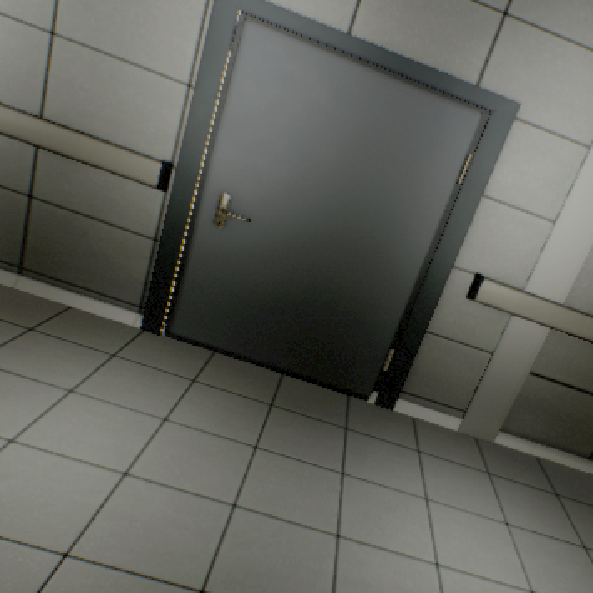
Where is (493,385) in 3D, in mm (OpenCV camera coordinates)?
(1427, 641, 3651)

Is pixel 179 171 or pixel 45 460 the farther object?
pixel 179 171

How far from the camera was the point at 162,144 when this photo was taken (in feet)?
11.7

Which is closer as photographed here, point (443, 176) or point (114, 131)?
point (443, 176)

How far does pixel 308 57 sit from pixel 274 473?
2.38 metres

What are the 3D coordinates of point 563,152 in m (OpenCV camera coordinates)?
(1.68, -0.89, 3.22)

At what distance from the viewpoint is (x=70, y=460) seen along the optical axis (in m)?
2.46

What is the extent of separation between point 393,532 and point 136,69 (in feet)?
9.91

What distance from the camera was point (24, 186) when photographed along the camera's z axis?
3.74 m

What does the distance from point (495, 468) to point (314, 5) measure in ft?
10.1

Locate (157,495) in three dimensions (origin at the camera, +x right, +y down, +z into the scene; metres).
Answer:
(-0.59, 0.88, 2.38)

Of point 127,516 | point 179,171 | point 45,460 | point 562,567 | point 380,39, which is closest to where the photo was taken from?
point 127,516

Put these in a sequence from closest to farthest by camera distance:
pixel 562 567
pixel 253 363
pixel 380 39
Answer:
1. pixel 562 567
2. pixel 380 39
3. pixel 253 363

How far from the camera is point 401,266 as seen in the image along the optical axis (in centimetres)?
352

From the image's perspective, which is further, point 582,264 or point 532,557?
point 582,264

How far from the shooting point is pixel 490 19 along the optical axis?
3.10 meters

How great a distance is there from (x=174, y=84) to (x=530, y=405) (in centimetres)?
319

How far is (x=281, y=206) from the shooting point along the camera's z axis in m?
3.53

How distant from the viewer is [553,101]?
10.3 feet

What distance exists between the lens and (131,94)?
350 centimetres

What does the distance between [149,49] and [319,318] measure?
1.91 meters

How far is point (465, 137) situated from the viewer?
3.26m

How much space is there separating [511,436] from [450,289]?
124 centimetres
